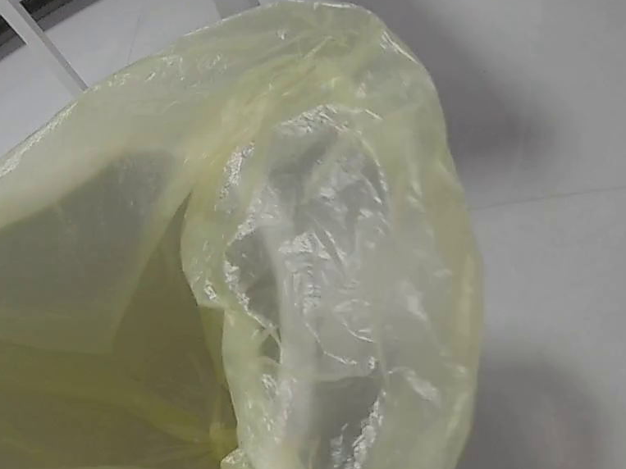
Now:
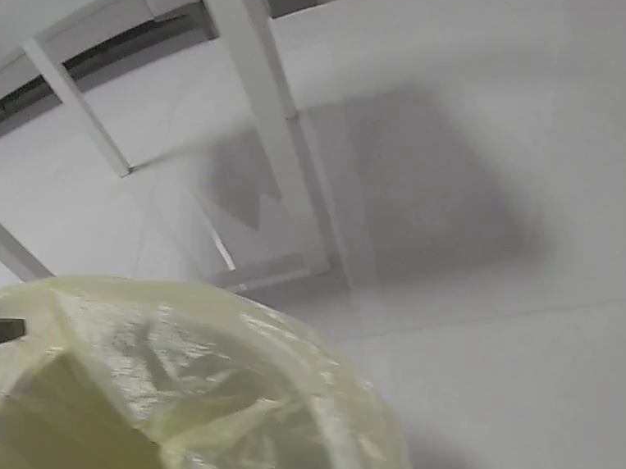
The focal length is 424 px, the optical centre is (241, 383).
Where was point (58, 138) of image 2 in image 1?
[22, 78]
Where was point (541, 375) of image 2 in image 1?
[548, 262]
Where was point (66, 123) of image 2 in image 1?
[30, 63]
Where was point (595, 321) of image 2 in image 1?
[601, 206]
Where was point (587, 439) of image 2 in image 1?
[602, 329]
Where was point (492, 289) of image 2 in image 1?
[488, 177]
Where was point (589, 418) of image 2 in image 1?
[603, 307]
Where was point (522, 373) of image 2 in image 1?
[526, 261]
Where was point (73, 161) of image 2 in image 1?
[37, 97]
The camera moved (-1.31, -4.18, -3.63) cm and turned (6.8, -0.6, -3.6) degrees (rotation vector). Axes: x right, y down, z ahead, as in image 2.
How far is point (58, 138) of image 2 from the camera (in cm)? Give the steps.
Same point in image 1: (22, 78)
Lens distortion: too large to triangulate
Estimated depth: about 99.1 cm
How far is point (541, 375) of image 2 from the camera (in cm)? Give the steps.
Same point in image 1: (548, 262)
Lens distortion: too large to triangulate
Estimated depth: about 35.1 cm
